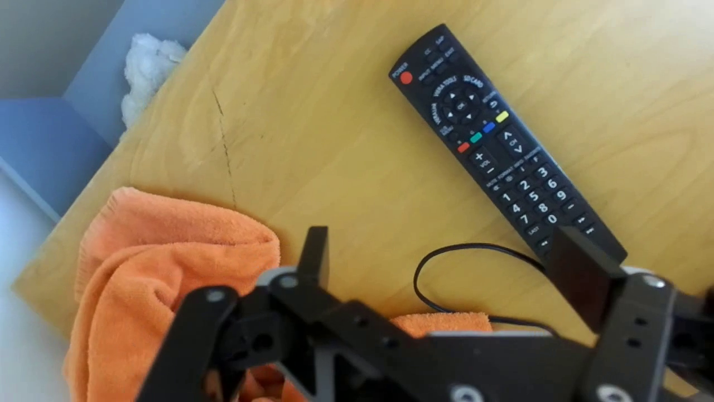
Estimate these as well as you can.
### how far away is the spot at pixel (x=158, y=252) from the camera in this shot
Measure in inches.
13.9 inches.

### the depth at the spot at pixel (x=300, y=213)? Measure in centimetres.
35.9 centimetres.

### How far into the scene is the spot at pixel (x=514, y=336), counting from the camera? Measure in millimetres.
96 millimetres.

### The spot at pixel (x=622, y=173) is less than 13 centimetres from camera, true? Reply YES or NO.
NO.

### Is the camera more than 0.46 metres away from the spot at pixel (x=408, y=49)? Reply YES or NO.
NO.

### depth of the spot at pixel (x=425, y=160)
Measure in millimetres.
322 millimetres.

